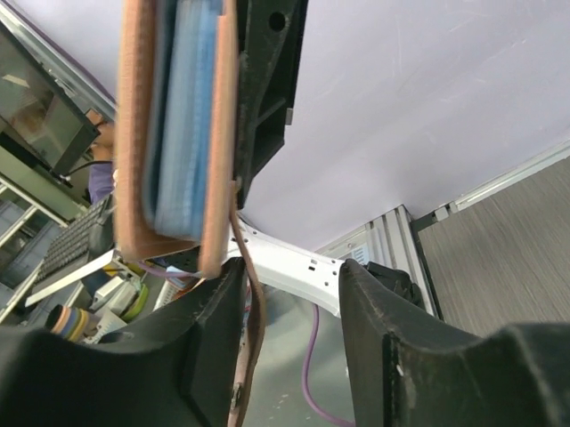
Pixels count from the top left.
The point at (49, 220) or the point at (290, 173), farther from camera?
point at (49, 220)
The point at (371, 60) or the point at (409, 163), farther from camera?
point at (409, 163)
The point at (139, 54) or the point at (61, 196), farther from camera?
point at (61, 196)
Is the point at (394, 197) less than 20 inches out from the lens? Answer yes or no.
No
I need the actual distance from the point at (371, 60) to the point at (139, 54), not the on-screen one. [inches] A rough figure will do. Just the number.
24
